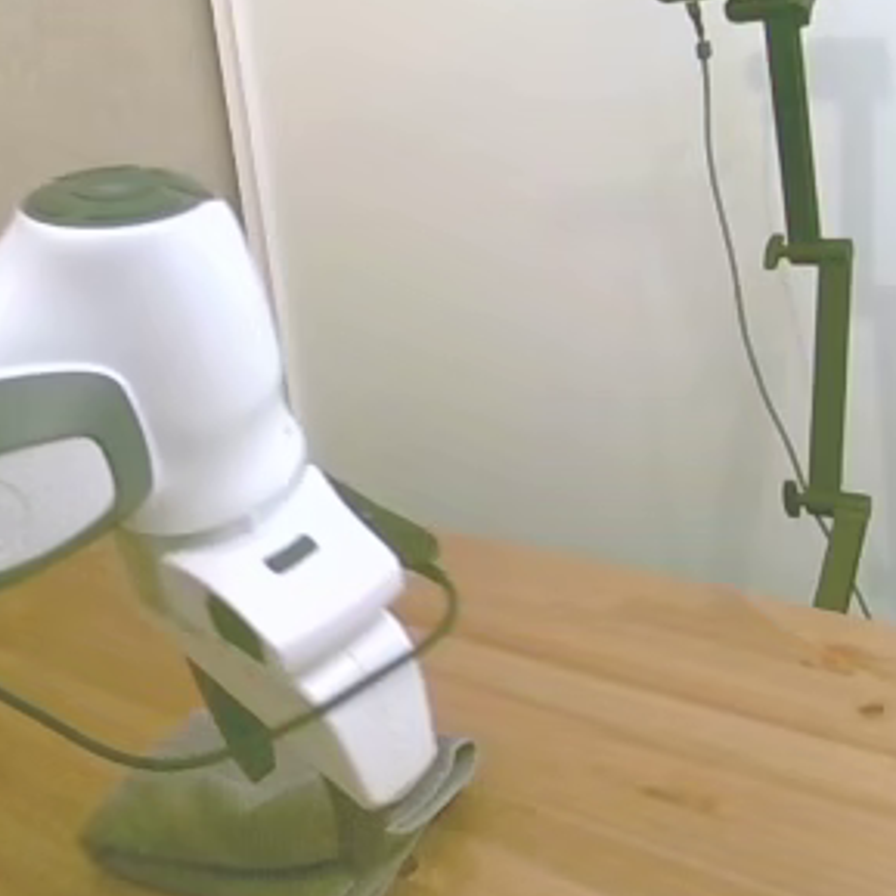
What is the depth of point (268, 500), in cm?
48.2
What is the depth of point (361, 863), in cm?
57.1
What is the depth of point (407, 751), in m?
0.488
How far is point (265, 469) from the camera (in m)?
0.479
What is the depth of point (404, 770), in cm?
48.9
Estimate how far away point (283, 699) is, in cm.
51.4
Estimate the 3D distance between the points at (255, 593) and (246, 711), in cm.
18.6
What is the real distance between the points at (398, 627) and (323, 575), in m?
0.039
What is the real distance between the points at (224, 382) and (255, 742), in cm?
26.6
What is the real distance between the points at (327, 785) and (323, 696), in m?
0.104
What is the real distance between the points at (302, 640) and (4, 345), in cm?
15.4
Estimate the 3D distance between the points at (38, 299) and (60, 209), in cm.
3.4
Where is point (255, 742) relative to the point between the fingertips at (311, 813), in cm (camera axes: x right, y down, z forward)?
-3.0, -3.0, 1.8
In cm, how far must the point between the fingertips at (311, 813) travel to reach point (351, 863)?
5.3
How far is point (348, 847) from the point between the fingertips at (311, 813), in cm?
6.0
